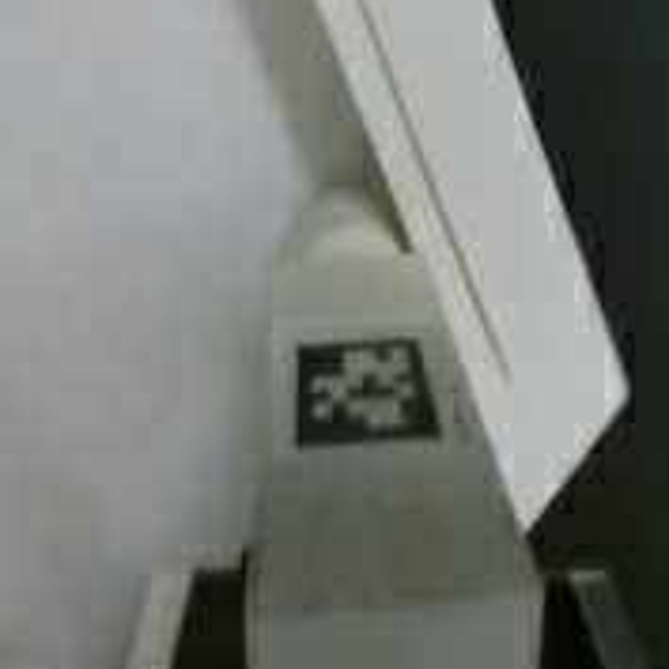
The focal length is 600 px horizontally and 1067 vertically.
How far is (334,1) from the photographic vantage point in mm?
118

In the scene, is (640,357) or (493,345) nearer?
(493,345)

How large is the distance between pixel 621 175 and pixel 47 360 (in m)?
0.15

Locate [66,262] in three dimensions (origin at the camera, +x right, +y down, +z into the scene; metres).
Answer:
(-0.067, -0.010, 0.149)

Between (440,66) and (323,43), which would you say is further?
(323,43)

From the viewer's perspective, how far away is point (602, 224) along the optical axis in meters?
0.16

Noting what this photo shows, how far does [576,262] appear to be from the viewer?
0.13 metres

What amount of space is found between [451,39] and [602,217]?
0.07 meters

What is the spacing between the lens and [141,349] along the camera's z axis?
15.5 centimetres

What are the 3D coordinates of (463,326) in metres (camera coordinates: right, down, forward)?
(0.029, -0.001, 0.133)

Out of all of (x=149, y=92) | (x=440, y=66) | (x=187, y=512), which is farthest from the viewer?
(x=187, y=512)

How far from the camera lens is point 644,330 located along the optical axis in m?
0.17

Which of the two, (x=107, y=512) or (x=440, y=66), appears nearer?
(x=440, y=66)

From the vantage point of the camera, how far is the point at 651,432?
6.85 inches

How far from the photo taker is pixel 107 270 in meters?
0.15

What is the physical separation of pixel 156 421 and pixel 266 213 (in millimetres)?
43

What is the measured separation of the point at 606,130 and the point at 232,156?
3.85 inches

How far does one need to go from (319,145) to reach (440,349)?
68mm

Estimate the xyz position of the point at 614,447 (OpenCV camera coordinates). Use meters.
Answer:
(0.081, 0.018, 0.174)

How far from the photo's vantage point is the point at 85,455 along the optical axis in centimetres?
15.8

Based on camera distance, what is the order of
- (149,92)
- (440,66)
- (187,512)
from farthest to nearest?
(187,512), (149,92), (440,66)

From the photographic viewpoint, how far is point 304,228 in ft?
0.47

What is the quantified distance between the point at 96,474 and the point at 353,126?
0.278 ft
